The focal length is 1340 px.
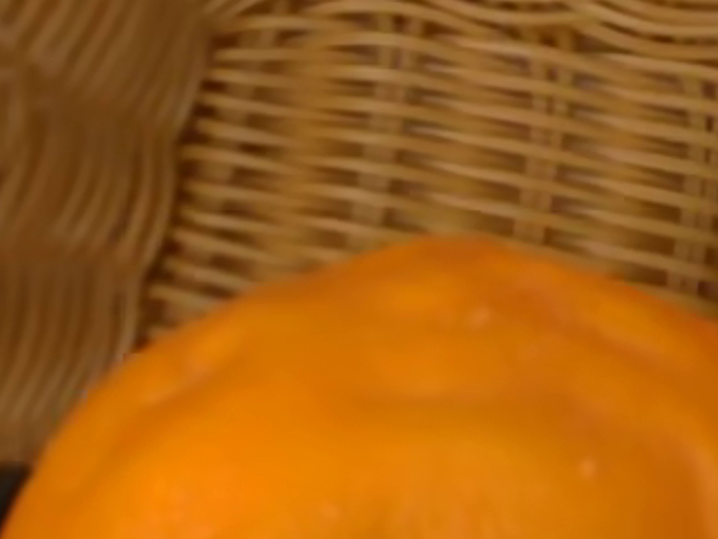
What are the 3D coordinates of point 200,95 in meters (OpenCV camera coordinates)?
(-0.030, -0.033, 0.251)

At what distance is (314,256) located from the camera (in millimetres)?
247

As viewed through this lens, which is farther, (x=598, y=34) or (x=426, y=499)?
(x=598, y=34)

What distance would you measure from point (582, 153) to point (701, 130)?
22 millimetres

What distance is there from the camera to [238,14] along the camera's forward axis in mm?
251

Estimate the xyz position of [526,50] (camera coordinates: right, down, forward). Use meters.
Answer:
(0.030, -0.040, 0.241)

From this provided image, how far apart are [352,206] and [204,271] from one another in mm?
29

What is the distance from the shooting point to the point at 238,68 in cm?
25.2

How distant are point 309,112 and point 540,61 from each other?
0.04m

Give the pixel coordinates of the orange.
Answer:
(466, 488)

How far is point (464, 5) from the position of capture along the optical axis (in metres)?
0.24

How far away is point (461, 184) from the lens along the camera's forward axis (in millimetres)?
244

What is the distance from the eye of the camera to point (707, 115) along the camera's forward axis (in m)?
0.24

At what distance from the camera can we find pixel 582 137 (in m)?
0.24

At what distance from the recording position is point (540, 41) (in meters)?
0.24

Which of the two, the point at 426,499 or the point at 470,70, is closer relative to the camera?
the point at 426,499

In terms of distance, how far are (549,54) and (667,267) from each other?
44mm
